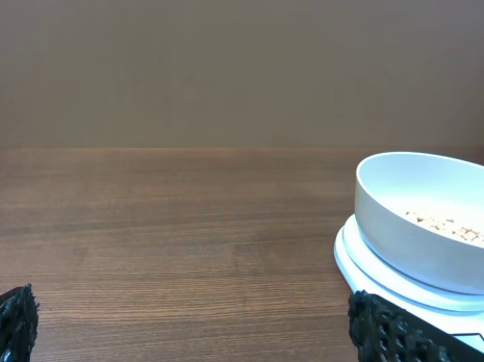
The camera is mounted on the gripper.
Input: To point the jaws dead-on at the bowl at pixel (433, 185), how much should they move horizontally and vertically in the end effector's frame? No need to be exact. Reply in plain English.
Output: Aligning the claw with the bowl at pixel (433, 185) in the end effector's frame takes 25 cm to the right and 9 cm down.
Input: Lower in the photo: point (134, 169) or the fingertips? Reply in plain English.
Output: The fingertips are lower in the photo.
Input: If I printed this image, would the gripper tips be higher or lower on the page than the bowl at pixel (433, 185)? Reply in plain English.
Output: In the image, the gripper tips appear lower than the bowl at pixel (433, 185).
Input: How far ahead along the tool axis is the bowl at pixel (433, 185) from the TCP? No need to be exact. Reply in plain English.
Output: Ignoring sideways offset, the bowl at pixel (433, 185) is ahead of the fingertips along the approach axis by 26 cm.
